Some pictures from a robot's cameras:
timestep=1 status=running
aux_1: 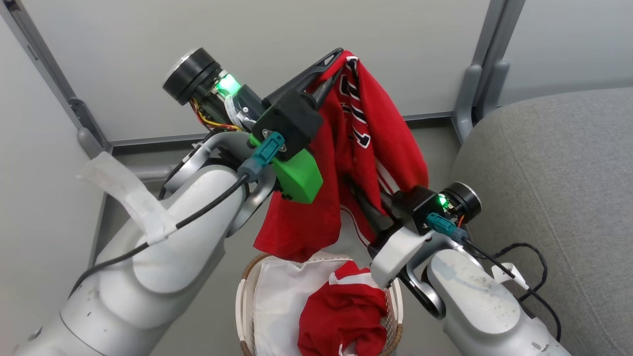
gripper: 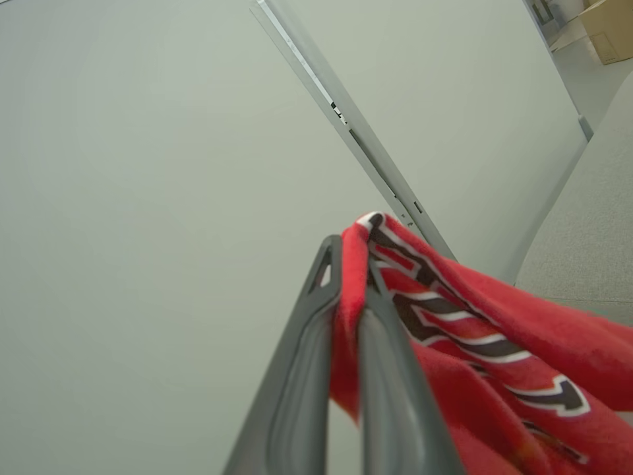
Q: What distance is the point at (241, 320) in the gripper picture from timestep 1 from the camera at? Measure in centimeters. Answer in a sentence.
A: The depth is 62.5cm.
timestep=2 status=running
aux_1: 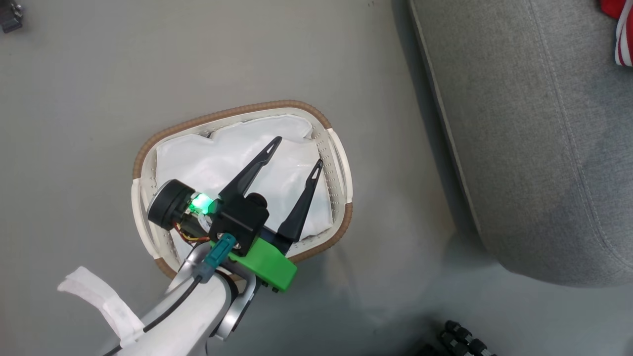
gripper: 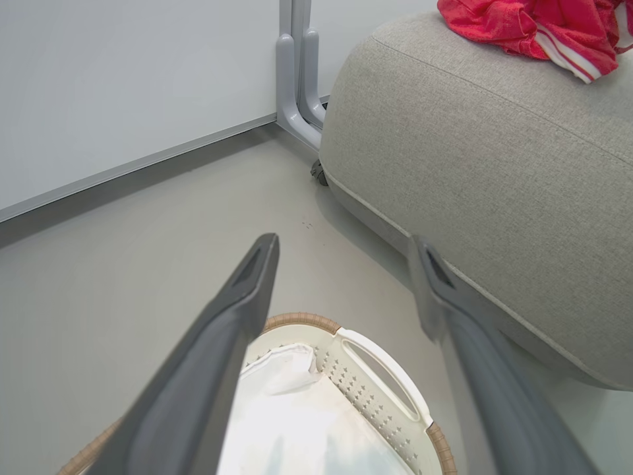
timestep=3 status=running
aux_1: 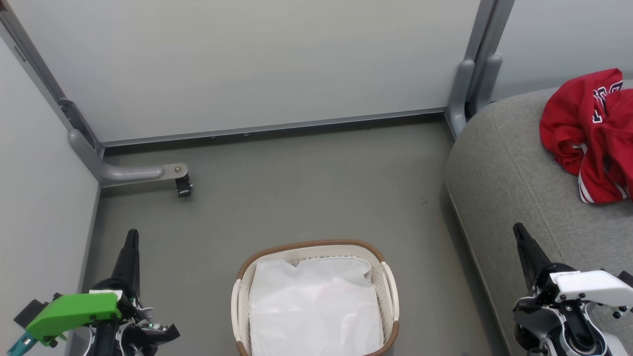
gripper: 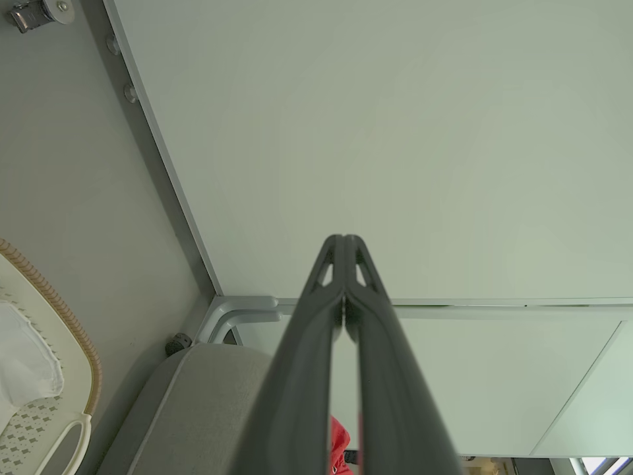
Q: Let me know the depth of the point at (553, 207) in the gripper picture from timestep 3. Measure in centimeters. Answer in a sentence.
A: It's 66.0cm away.
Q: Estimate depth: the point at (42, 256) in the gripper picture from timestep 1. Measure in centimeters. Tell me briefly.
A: Depth: 48.8cm.
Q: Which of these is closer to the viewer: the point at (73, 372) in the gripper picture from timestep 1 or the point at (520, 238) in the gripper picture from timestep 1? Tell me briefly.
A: the point at (73, 372) in the gripper picture from timestep 1
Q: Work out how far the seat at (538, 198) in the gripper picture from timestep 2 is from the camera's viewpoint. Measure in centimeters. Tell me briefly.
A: Looks like 32.1cm.
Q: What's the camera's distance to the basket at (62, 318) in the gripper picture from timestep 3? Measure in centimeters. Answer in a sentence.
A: The basket at (62, 318) in the gripper picture from timestep 3 sits about 39.4cm away.
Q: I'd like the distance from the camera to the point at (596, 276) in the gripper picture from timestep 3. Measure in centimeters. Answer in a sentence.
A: That's 74.1cm.
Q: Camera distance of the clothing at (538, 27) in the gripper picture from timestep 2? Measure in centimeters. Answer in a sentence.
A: The clothing at (538, 27) in the gripper picture from timestep 2 sits about 34.1cm away.
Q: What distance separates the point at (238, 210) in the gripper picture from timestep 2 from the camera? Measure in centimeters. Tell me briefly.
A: Looks like 64.5cm.
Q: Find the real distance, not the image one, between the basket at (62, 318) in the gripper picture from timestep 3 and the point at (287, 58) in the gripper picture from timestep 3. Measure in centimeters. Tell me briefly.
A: 54.3cm
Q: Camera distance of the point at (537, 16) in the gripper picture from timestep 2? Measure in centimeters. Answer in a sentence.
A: The camera is 34.5cm from the point at (537, 16) in the gripper picture from timestep 2.
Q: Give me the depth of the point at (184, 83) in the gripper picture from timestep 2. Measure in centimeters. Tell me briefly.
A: Roughly 57.2cm.
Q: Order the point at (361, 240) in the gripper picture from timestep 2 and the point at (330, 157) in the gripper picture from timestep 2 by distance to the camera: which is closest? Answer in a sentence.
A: The point at (330, 157) in the gripper picture from timestep 2 is closer.
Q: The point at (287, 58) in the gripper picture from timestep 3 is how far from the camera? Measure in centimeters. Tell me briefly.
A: Approximately 60.2cm.
